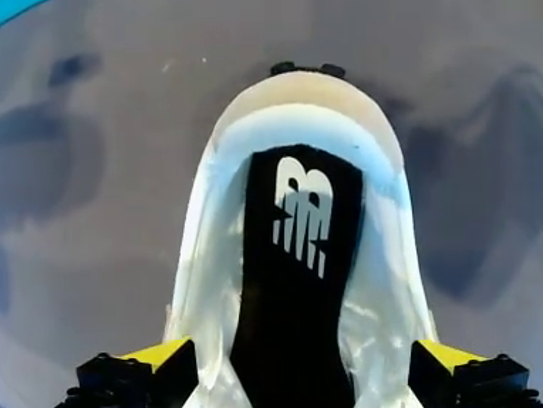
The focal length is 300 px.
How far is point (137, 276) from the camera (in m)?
0.195
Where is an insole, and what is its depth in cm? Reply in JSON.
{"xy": [304, 194], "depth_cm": 14.2}
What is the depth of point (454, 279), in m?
0.205
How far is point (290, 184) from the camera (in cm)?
14.1
